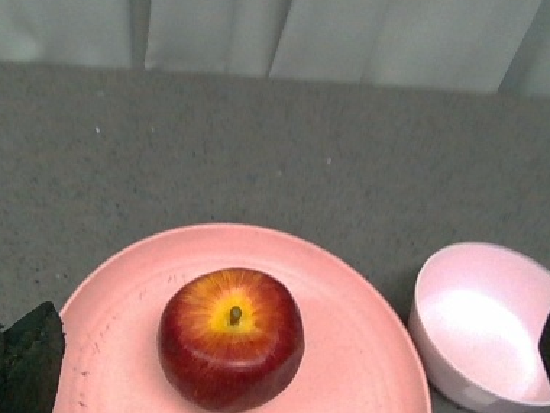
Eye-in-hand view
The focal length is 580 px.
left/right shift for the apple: 0.7 inches left
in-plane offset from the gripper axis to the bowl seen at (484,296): 6.5 inches right; 7.6 inches down
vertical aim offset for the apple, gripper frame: 5.1 inches down
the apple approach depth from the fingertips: 5.8 inches
